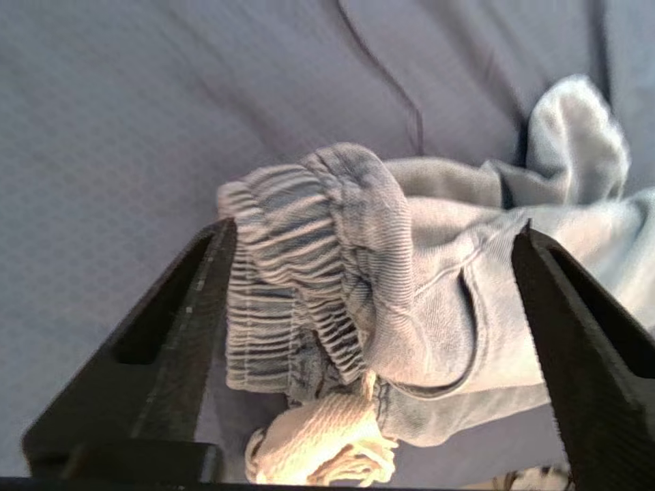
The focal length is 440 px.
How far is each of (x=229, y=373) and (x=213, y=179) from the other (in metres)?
0.11

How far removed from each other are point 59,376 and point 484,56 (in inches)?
16.45

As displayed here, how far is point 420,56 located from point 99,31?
244mm

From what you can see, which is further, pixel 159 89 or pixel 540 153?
pixel 540 153

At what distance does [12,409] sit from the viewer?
22.2 cm

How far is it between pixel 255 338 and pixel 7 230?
13.4cm

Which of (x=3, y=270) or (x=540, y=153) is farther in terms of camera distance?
(x=540, y=153)

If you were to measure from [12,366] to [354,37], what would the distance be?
296 millimetres

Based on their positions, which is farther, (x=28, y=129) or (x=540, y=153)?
(x=540, y=153)

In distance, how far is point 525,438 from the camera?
423 mm

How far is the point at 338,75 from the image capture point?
11.78 inches

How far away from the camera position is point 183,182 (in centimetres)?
25.5

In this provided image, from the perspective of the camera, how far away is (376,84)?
331 mm

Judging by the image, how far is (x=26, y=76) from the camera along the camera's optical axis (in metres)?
0.23

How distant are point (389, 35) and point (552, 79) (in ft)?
0.71

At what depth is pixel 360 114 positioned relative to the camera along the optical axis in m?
0.30

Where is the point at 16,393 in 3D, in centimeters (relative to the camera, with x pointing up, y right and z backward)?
(-7.3, -15.4, -22.3)

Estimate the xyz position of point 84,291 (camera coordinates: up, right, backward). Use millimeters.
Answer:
(-24, -128, -237)

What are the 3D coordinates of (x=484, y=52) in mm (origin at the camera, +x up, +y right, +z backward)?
(181, 147, -414)

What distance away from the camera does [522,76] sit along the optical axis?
0.44 meters

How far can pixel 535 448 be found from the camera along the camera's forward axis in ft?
1.43
